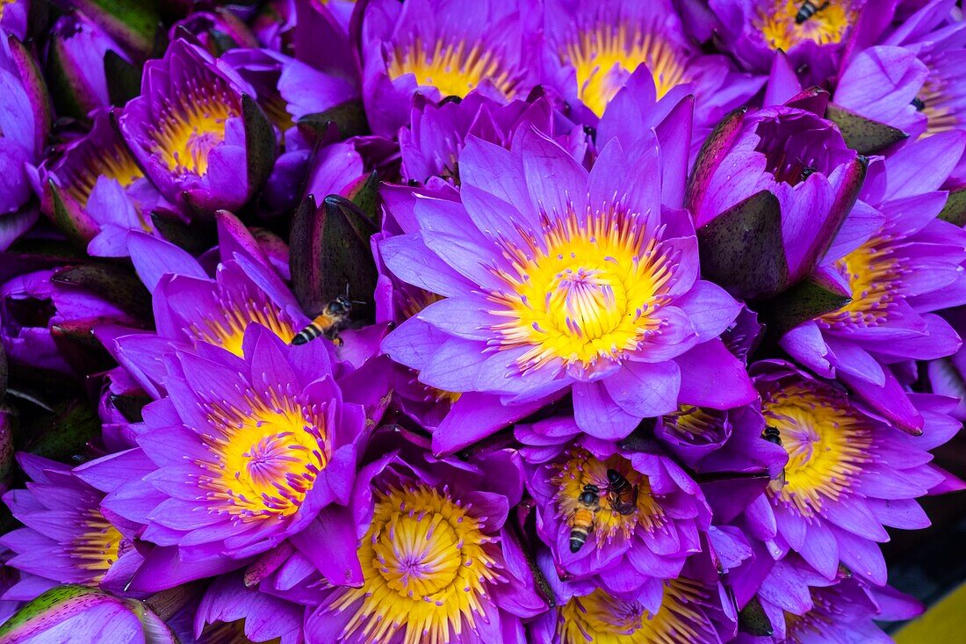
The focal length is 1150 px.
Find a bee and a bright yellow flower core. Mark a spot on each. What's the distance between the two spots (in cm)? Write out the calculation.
Bee: pixel (585, 516), depth ≈ 22.3 cm
Bright yellow flower core: pixel (583, 289), depth ≈ 22.5 cm
Gap in the image plane ≈ 4.4 cm
Depth gap = 22.5 - 22.3 = 0.2 cm
Distance = √(gap in the image plane² + depth gap²) = √(4.4² + 0.2²) = 4.4 cm
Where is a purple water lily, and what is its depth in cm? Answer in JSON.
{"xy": [562, 289], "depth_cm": 22.7}
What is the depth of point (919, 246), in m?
0.240
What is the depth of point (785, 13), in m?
0.280
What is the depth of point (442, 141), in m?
0.247
